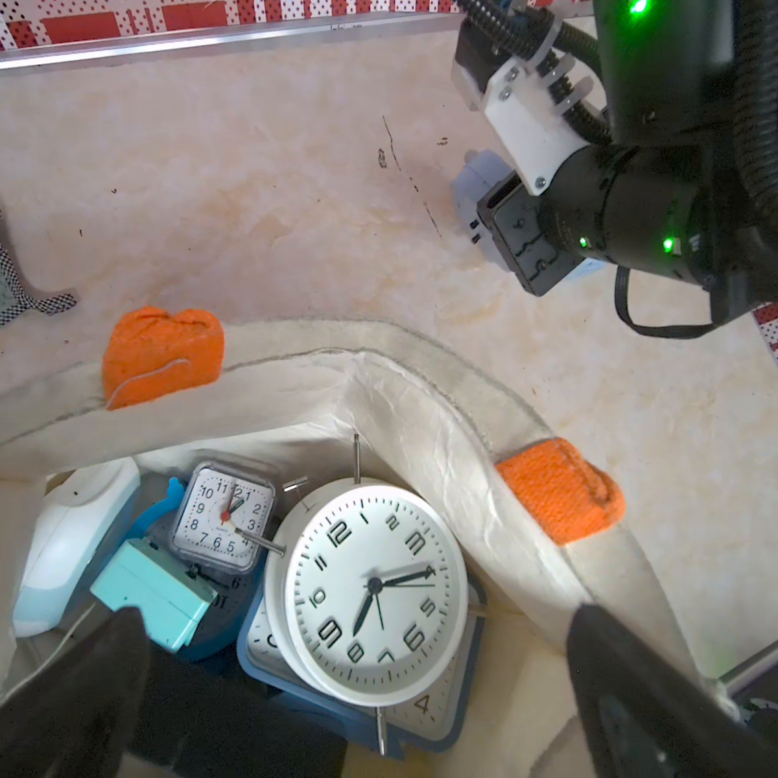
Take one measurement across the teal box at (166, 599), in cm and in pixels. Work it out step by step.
Real size ≈ 6.2 cm
Opposite edges: (111, 559), (198, 623)
Size in the image = √((198 - 111)² + (623 - 559)²) = 108 px
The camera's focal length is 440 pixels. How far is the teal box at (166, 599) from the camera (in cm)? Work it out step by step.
Distance from the camera = focal length · real size / size in the image = 440 · 6.2 / 108 = 25.3 cm
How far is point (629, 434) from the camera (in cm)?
44.5
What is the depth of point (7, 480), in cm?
15.0
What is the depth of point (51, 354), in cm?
36.0
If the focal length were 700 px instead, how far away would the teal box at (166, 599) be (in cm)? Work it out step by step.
Distance from the camera = focal length · real size / size in the image = 700 · 6.2 / 108 = 40.2 cm
